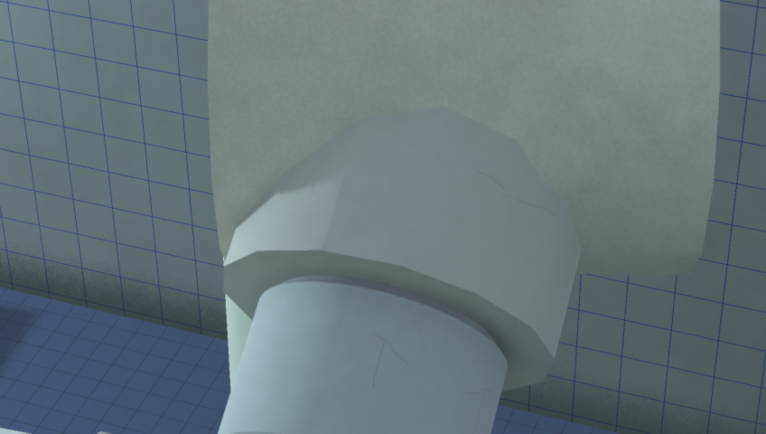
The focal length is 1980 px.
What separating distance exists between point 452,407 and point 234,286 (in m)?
0.06

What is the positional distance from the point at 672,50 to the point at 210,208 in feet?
3.06

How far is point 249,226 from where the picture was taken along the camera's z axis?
442 millimetres

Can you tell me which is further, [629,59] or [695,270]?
[695,270]

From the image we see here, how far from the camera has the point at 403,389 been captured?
1.371 ft

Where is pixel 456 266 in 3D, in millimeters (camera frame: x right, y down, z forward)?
(16, 10, 420)

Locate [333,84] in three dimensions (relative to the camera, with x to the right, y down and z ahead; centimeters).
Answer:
(-1.1, -2.9, 42.9)

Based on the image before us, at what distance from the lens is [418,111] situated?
1.413 ft

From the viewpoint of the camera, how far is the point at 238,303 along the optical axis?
0.47 metres

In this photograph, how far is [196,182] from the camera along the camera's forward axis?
133.4 centimetres

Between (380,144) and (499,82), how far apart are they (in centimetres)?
2.9

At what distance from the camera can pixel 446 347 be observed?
42.5 cm

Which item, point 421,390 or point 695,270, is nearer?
point 421,390

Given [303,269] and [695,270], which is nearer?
[303,269]

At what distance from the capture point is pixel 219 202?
444 millimetres

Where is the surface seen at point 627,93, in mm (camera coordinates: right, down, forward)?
(53, -27, 428)

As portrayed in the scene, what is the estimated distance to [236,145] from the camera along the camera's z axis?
43.5cm

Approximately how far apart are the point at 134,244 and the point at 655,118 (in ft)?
3.24

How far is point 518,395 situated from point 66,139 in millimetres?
353

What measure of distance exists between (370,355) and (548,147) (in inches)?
2.39

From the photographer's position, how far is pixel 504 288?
0.42m
